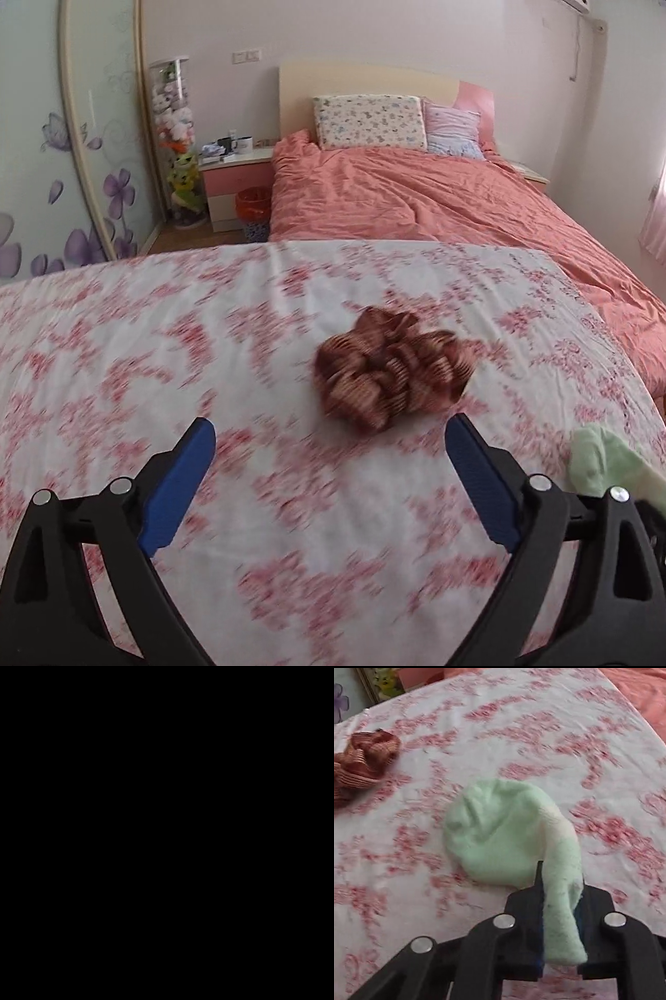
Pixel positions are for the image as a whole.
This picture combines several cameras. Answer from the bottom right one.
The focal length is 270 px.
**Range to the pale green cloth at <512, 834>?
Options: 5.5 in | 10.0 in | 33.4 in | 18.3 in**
5.5 in

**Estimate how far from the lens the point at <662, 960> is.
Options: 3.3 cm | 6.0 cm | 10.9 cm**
6.0 cm

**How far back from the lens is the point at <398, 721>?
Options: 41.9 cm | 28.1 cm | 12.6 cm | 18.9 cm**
28.1 cm

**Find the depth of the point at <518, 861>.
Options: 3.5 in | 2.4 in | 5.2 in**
5.2 in

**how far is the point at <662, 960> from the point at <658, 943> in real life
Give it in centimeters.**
0.6 cm

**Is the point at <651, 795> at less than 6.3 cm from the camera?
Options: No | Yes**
No

